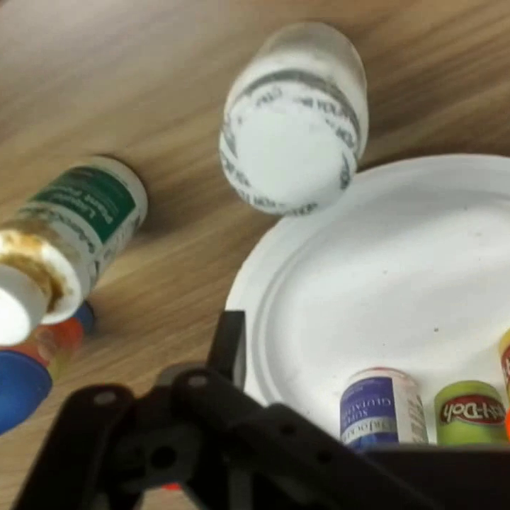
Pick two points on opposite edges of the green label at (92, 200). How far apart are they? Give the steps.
True span ≈ 3.1 cm
Opposite edges: (56, 179), (124, 219)
Span in pixels = √((124 - 56)² + (219 - 179)²) = 79 px
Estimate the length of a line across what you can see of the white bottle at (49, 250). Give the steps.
True span ≈ 4.0 cm
Opposite edges: (18, 210), (85, 297)
Span in pixels = √((85 - 18)² + (297 - 210)²) = 110 px
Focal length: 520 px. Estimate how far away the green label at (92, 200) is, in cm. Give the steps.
Distance from the camera = focal length × true span / span in pixels = 520 × 3.1 / 79 = 20.4 cm
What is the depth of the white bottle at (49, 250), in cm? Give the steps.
Distance from the camera = focal length × true span / span in pixels = 520 × 4.0 / 110 = 18.9 cm
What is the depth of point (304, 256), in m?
0.242
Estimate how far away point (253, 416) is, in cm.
9.6
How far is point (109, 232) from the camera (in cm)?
21.3
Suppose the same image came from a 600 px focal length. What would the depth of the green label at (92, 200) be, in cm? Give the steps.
Distance from the camera = focal length × true span / span in pixels = 600 × 3.1 / 79 = 23.5 cm
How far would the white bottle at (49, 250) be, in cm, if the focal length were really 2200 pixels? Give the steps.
Distance from the camera = focal length × true span / span in pixels = 2200 × 4.0 / 110 = 80.0 cm
